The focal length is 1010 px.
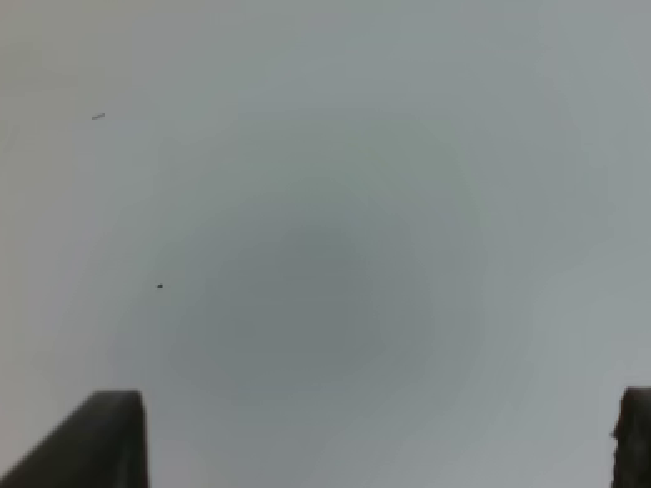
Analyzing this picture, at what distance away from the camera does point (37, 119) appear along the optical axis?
1.789ft

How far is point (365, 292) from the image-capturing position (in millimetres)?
450

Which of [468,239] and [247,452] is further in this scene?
[468,239]

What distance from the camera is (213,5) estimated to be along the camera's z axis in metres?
0.598

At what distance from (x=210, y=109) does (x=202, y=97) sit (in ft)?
0.036

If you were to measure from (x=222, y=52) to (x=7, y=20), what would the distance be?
0.445 feet

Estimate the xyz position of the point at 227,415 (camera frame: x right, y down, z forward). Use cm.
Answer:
(-4.0, 6.9, 41.7)

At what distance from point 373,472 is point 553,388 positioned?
0.265 feet

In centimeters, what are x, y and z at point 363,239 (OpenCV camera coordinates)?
(1.8, -0.2, 47.1)

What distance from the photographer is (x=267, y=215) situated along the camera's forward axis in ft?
1.593

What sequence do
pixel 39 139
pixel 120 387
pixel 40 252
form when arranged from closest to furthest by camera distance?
1. pixel 120 387
2. pixel 40 252
3. pixel 39 139

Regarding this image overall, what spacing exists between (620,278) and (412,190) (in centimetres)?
10.6

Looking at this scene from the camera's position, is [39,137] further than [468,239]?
Yes

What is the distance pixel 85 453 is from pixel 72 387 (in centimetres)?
34.6

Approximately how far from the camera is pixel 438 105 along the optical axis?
525 mm

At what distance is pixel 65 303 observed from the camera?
0.463 m

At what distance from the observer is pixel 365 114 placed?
20.72 inches

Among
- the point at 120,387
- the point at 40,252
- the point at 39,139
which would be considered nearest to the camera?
the point at 120,387

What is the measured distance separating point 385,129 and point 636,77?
0.446ft

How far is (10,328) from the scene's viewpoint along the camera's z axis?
1.500ft

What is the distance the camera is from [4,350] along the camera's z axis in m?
0.449

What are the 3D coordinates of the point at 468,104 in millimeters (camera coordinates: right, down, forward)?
(75, -73, 524)

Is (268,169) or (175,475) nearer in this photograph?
(175,475)
